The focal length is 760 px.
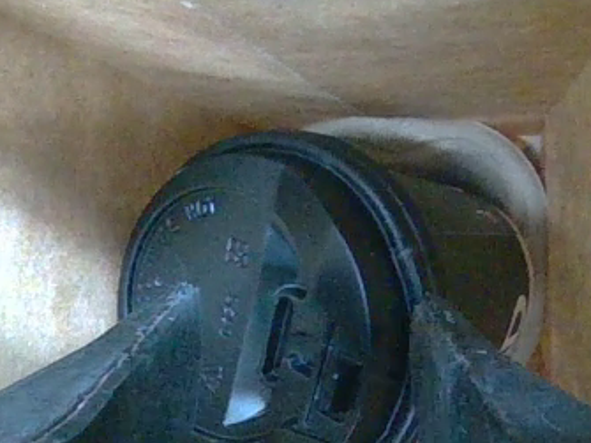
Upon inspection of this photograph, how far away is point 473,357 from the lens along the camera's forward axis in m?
0.10

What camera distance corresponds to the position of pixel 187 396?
0.454ft

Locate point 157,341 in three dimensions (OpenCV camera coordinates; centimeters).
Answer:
(-2.1, 1.8, 11.7)

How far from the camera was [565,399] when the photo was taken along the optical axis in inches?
3.52

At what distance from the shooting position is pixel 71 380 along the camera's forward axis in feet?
0.32

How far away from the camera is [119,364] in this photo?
0.338ft

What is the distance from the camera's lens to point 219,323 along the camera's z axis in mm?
171

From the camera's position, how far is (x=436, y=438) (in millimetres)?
105

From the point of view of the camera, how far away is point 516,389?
92mm

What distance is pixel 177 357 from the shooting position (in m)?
0.13
